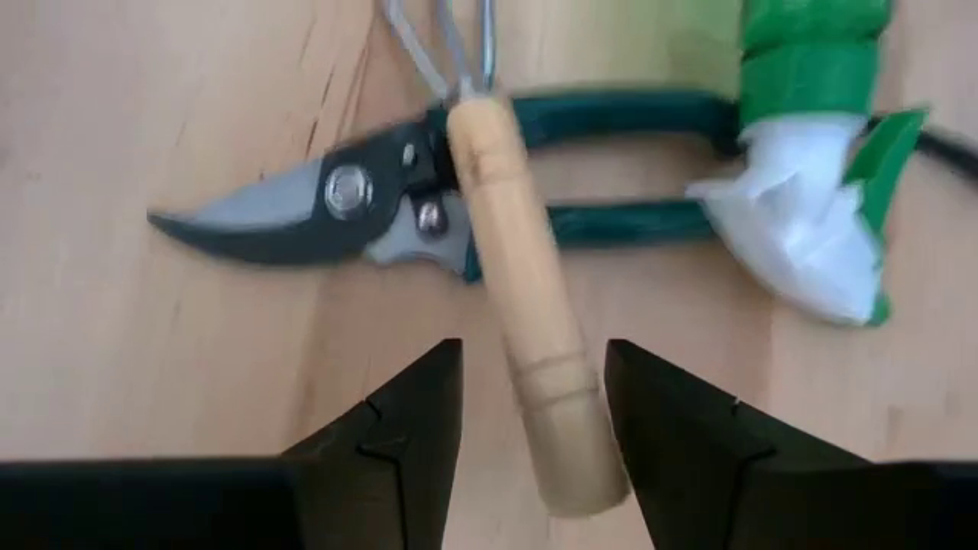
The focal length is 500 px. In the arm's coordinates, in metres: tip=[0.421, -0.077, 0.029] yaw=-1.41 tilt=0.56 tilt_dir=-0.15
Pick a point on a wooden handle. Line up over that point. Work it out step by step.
Wooden handle: pixel (526, 344)
Spot straight below the gripper: (539, 365)
Gap right in the image ≈ -0.006 m
Gap up in the image ≈ 0.004 m
Image right, in the arm's axes = (cos(yaw), sin(yaw)) = (cos(-1.41), sin(-1.41)) = (0.160, -0.987)
Image up, in the arm's axes = (-sin(yaw), cos(yaw)) = (0.987, 0.160)
Move = gap right × image right + gap up × image up = -0.006 × (0.160, -0.987) + 0.004 × (0.987, 0.160) = (0.003, 0.007) m
Goal = tip + move = (0.421, -0.077) + (0.003, 0.007) = (0.424, -0.070) m
Length of the move = √(0.003² + 0.007²) = 0.008 m
Lined up to begin with (within 0.02 m)? 0.008 < 0.02, so yes
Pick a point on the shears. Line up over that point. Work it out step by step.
Shears: pixel (367, 207)
Spot straight below the gripper: (539, 365)
Gap right in the image ≈ -0.040 m
Gap up in the image ≈ 0.041 m
Image right, in the arm's axes = (cos(yaw), sin(yaw)) = (cos(-1.41), sin(-1.41)) = (0.160, -0.987)
Image up, in the arm's axes = (-sin(yaw), cos(yaw)) = (0.987, 0.160)
Move = gap right × image right + gap up × image up = -0.040 × (0.160, -0.987) + 0.041 × (0.987, 0.160) = (0.034, 0.046) m
Goal = tip + move = (0.421, -0.077) + (0.034, 0.046) = (0.455, -0.031) m
Length of the move = √(0.034² + 0.046²) = 0.057 m
Lined up to begin with (within 0.02 m)? 0.057 ≥ 0.02, so no
